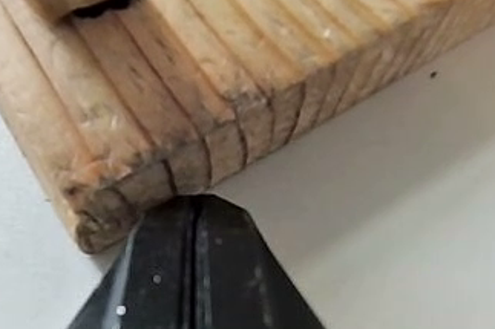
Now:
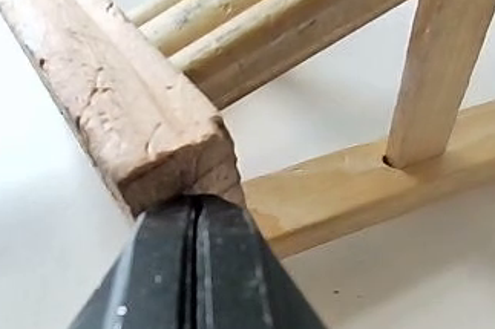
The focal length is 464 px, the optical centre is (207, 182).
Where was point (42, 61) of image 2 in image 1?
moved
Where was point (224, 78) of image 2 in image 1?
moved
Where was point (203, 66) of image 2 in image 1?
moved
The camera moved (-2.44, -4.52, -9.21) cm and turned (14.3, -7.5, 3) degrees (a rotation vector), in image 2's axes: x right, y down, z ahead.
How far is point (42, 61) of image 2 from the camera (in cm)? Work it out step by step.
Same point in image 1: it moved, so can't triangulate
Depth by eye ~ 11.2 cm
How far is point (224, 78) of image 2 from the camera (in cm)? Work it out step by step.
Same point in image 1: it moved, so can't triangulate
Depth by eye ~ 11.3 cm
